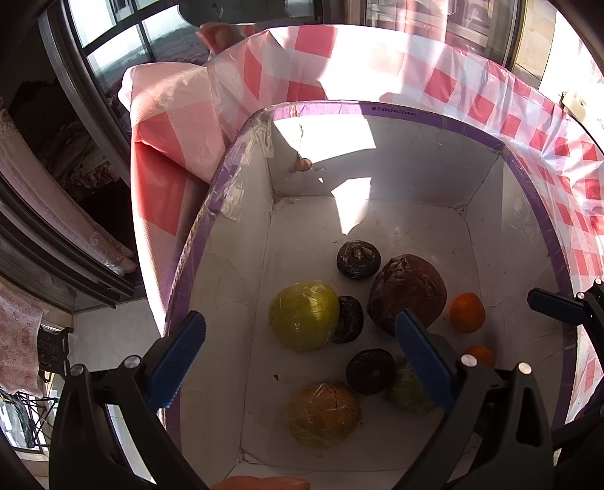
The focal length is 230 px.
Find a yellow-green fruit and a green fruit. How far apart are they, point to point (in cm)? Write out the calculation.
Yellow-green fruit: at (305, 312), depth ≈ 16.8 cm
Green fruit: at (407, 395), depth ≈ 14.1 cm
Gap across the image ≈ 10.5 cm
Depth gap = 16.8 - 14.1 = 2.7 cm
Distance = √(gap across the image² + depth gap²) = √(10.5² + 2.7²) = 10.8 cm
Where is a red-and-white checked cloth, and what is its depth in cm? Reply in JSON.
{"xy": [187, 111], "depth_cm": 10.4}
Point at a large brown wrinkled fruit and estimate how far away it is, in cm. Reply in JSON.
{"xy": [407, 281], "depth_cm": 15.8}
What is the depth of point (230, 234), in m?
0.15
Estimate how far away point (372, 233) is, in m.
0.24
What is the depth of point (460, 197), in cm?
22.4
